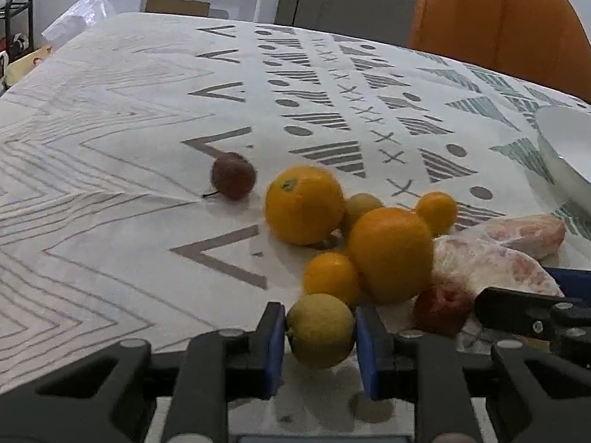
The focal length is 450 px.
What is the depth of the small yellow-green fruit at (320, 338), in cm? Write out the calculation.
Real span: about 2.5 cm
Endpoints: (319, 369), (322, 293)
Span in pixels = sqrt((322 - 319)^2 + (369 - 293)^2) = 76 px
Distance = focal length * real span / span in pixels = 450 * 2.5 / 76 = 14.8 cm
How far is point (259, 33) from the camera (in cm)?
46.6
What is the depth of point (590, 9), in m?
1.160
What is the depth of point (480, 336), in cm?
19.5
